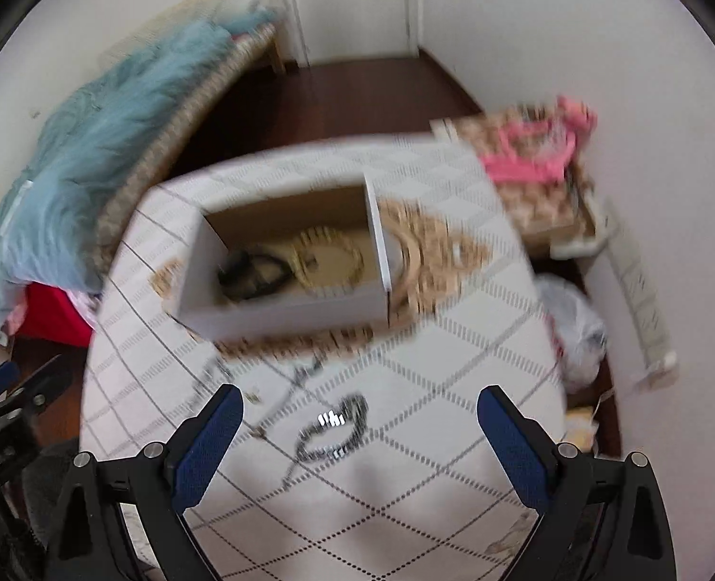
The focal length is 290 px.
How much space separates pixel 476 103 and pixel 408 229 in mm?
1299

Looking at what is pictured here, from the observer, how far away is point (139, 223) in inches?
15.27

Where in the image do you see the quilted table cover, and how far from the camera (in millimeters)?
(433, 362), 245 millimeters

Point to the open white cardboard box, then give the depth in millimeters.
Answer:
(286, 310), 217 millimeters

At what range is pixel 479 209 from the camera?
1.054ft

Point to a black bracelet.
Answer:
[252, 271]

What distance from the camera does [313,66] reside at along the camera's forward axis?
1781mm

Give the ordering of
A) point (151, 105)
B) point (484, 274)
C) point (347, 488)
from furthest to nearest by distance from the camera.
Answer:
point (151, 105), point (484, 274), point (347, 488)

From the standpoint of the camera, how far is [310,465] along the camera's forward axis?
0.21m

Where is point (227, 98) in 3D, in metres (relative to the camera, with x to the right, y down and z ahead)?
(-0.935, -1.401, 1.639)

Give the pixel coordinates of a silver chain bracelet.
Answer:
(335, 432)

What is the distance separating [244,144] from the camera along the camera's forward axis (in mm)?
1236

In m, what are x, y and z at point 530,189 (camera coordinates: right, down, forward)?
(0.441, -0.263, 0.628)

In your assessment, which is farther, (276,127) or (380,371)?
(276,127)

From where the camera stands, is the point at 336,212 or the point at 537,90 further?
the point at 537,90

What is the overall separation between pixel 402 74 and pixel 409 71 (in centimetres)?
8.9

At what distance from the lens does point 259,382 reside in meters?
0.25

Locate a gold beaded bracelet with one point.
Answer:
(330, 259)

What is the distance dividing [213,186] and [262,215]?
189mm

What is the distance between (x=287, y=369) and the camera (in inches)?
10.01

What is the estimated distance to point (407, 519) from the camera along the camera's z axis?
0.18 metres

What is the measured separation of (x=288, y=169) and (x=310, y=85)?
5.393 ft
